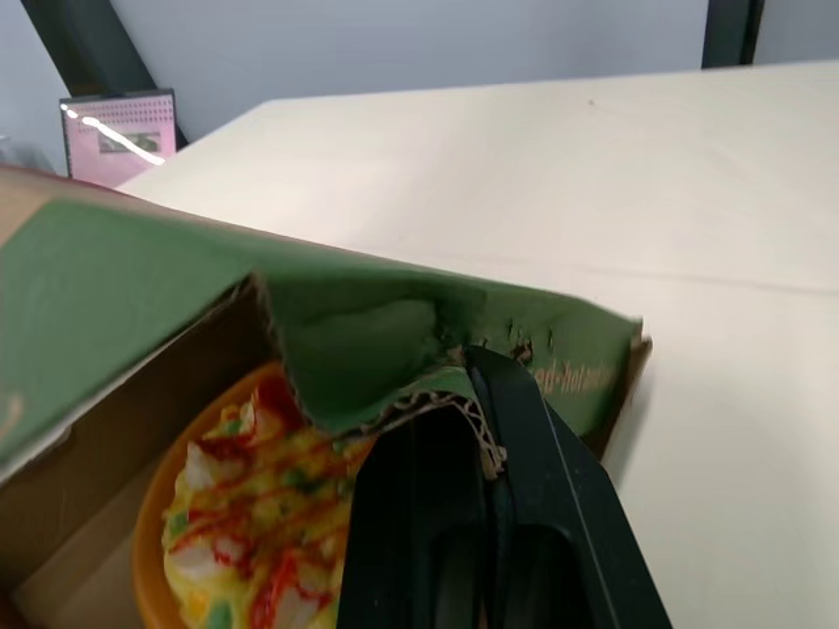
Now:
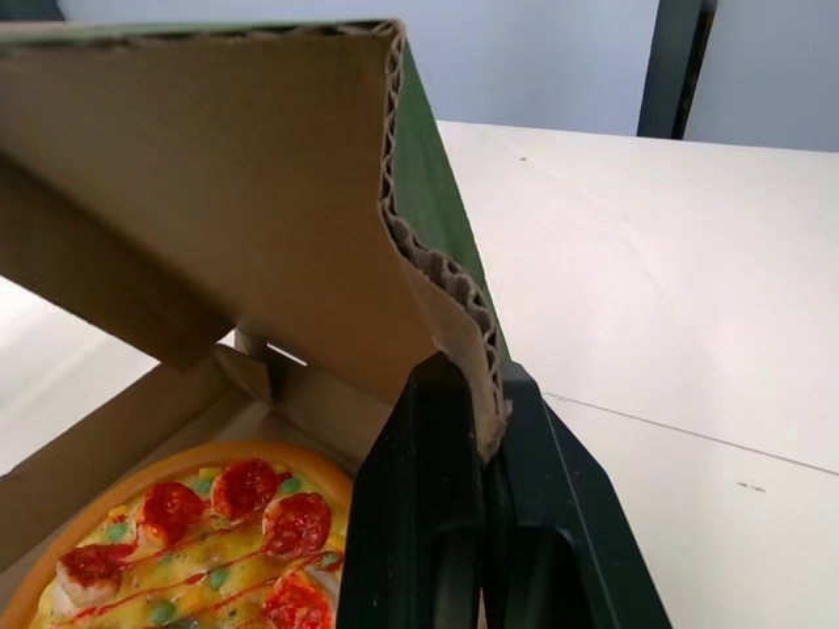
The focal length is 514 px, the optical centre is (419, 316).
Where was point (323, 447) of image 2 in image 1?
hidden
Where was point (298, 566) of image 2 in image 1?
hidden
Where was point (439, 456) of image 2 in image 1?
on the gripper
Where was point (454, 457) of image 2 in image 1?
on the gripper
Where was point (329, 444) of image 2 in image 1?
hidden
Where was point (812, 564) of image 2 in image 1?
out of view
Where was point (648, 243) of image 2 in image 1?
[738, 155]
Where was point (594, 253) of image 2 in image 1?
[681, 170]
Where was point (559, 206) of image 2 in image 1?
[636, 136]
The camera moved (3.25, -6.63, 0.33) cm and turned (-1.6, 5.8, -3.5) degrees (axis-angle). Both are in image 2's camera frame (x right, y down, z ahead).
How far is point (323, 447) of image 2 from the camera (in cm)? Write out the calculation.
Same point in image 1: hidden, so can't triangulate
Estimated depth ≈ 29.3 cm
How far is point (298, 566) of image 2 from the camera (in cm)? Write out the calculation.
Same point in image 1: hidden, so can't triangulate
Estimated depth ≈ 21.9 cm
